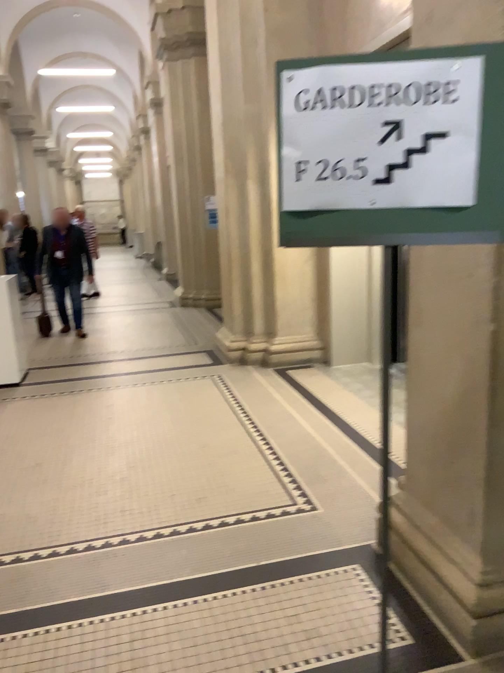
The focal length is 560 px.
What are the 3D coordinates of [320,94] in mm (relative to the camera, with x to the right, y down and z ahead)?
(145, -516, 1209)

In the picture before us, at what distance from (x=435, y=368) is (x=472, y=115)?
1.14 meters

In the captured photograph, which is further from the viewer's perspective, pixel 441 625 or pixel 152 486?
pixel 152 486

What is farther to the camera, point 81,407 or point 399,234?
point 81,407

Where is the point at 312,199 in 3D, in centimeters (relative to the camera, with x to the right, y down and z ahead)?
(13, -30, 126)

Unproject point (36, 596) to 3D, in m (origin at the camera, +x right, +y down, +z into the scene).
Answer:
(-0.88, 1.07, 2.29)

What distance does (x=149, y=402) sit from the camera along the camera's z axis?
459cm

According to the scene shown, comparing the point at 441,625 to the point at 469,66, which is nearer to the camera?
the point at 469,66

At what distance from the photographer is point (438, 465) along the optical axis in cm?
217

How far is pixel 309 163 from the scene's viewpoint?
1244 mm

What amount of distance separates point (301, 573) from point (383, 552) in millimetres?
394

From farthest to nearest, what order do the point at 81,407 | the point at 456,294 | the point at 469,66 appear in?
the point at 81,407 > the point at 456,294 > the point at 469,66

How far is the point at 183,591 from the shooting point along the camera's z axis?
228 cm

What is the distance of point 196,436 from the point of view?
3879 mm

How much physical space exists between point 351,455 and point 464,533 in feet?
4.84

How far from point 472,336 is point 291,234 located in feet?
2.93

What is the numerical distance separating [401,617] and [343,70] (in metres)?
1.88

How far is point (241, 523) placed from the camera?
2.77 m

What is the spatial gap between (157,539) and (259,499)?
1.99 feet

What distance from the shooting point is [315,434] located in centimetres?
383

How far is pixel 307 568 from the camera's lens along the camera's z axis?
2.39 meters

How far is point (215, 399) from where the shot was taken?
182 inches

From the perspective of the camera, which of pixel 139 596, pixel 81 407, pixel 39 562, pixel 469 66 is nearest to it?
pixel 469 66
